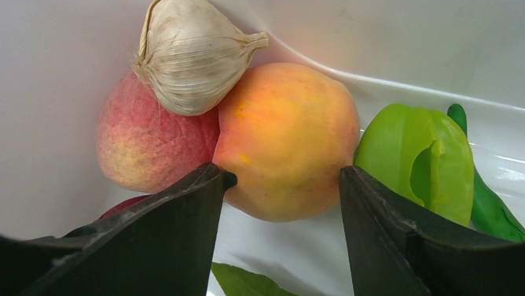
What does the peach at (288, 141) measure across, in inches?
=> approximately 2.3 in
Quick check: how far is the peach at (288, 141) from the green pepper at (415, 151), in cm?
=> approximately 5.3 cm
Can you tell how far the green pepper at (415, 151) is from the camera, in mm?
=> approximately 139 mm
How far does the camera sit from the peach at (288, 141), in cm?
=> approximately 14.0 cm
